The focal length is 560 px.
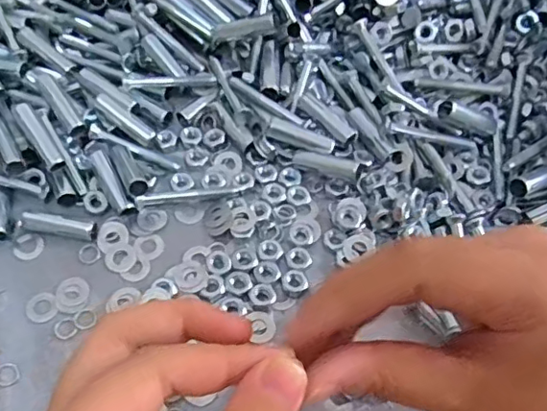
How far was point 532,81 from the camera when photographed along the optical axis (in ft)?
1.18

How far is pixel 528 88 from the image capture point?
36.0 cm

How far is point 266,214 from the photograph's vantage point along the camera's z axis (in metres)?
0.31

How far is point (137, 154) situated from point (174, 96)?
54 millimetres

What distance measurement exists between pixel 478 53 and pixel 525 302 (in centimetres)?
25.0

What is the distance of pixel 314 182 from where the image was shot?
327 mm

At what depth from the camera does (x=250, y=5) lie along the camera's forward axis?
1.201 feet

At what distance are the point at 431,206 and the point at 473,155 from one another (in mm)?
45

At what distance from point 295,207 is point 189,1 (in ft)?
0.51

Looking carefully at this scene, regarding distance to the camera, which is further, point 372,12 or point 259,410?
point 372,12

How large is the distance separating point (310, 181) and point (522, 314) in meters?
0.19

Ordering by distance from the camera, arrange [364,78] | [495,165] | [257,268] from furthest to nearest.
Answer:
1. [364,78]
2. [495,165]
3. [257,268]

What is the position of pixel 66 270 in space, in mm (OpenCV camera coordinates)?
(-110, 34, 291)

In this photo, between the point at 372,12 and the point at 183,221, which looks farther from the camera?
the point at 372,12

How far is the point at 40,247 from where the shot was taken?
0.30 m

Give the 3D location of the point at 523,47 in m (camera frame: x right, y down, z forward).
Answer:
(0.156, -0.098, 0.368)

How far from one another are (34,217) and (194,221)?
3.36 inches

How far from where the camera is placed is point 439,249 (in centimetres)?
15.8

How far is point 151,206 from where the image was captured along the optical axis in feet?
1.03

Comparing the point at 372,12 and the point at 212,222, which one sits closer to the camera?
the point at 212,222

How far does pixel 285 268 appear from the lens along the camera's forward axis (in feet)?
0.96

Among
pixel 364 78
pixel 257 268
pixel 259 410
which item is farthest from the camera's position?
pixel 364 78

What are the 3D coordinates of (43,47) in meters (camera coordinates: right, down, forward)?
(-0.140, -0.095, 0.346)
